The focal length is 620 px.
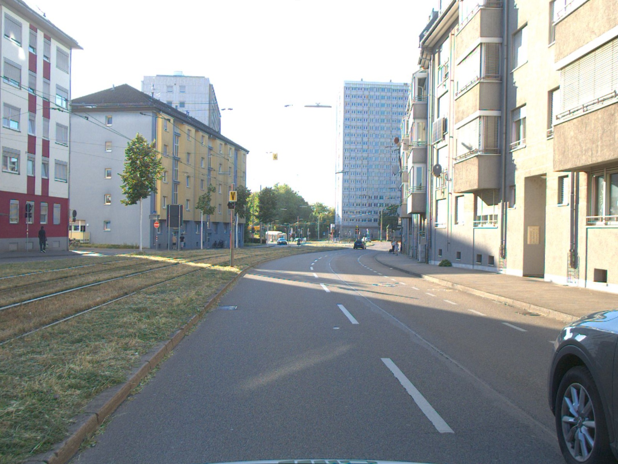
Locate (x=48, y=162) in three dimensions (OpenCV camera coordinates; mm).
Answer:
(-19590, -4952, 46341)

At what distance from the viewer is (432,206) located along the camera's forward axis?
35.8 m

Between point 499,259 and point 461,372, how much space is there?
18.6m

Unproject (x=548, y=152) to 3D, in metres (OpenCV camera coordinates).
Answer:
(7.74, -2.46, 20.36)

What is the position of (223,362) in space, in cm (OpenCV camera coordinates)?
(-102, 148, 740)

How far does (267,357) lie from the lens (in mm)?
7789

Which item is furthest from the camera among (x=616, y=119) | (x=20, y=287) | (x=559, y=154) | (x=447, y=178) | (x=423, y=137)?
(x=423, y=137)

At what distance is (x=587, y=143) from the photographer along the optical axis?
1592cm

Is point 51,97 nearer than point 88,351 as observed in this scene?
No

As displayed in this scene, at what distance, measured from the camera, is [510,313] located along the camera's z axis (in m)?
12.6

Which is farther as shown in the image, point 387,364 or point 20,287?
point 20,287

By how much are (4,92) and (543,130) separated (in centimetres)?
3413

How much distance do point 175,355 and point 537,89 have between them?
17515 mm

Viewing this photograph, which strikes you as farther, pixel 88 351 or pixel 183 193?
pixel 183 193

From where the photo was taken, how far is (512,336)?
9697 mm

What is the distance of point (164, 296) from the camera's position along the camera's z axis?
13302 mm

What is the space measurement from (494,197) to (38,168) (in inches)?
1316

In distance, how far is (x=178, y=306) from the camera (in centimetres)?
1118

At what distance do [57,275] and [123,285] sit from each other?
3949 mm

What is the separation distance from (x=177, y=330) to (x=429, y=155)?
29897mm

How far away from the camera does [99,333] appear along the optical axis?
27.4 ft

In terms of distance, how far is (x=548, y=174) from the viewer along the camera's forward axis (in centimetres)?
2024

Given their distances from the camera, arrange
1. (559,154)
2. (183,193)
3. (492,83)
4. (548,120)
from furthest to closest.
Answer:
(183,193) > (492,83) > (548,120) > (559,154)
